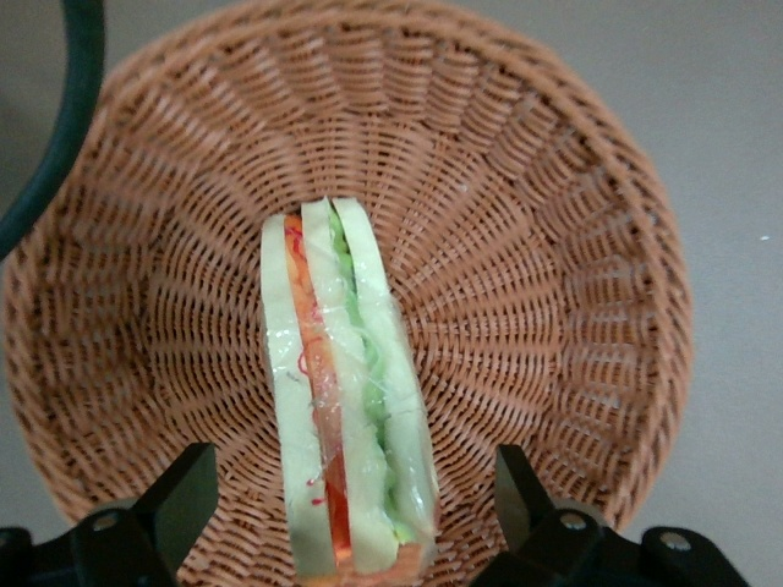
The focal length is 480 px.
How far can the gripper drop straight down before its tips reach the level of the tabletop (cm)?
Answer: 9.6 centimeters
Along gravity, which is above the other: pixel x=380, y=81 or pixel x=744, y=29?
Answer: pixel x=380, y=81
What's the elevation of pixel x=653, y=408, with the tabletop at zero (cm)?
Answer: 6.0 centimeters
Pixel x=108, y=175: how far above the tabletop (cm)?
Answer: 4.4 centimeters
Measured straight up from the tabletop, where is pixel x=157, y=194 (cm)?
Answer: 2.2 centimeters
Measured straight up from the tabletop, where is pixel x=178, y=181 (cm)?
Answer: 1.9 centimeters
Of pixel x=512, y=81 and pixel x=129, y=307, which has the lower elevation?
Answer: pixel x=129, y=307
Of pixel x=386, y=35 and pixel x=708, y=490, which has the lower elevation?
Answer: pixel x=708, y=490
